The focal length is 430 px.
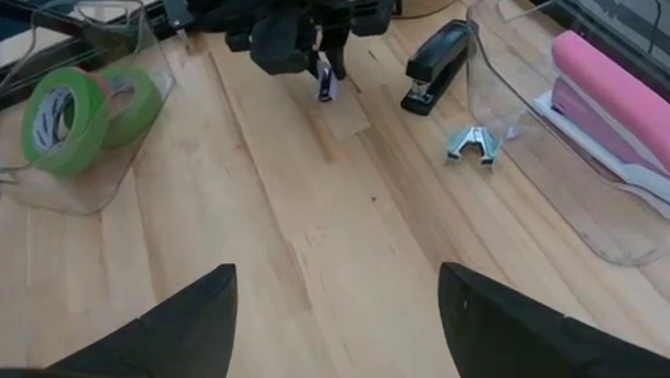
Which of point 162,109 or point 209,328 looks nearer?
point 209,328

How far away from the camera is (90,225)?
0.459 meters

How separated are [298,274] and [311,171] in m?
0.116

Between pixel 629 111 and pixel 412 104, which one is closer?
pixel 629 111

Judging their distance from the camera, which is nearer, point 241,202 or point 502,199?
point 502,199

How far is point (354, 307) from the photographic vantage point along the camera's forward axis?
14.59 inches

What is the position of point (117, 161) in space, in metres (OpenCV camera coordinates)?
(-0.262, -0.033, 0.495)

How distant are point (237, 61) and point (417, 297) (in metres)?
0.391

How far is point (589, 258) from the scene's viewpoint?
369 mm

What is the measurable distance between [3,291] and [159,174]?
208 millimetres

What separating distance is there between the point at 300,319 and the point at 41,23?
51.5 centimetres

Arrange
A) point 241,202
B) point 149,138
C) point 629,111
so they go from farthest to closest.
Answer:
1. point 149,138
2. point 241,202
3. point 629,111

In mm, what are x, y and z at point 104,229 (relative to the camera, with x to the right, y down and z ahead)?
(-256, 45, 453)

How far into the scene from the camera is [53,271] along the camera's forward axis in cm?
43.2

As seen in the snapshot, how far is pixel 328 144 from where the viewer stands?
0.474 meters

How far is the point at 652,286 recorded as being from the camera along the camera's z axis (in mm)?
351

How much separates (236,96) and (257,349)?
0.316m

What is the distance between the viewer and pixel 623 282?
0.355 m

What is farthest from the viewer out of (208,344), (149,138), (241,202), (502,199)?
(149,138)

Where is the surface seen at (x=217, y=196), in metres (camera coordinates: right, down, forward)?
(-0.128, 0.009, 0.456)

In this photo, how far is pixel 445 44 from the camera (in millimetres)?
463

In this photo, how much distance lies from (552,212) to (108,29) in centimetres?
59.2

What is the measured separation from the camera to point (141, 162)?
50.0 cm
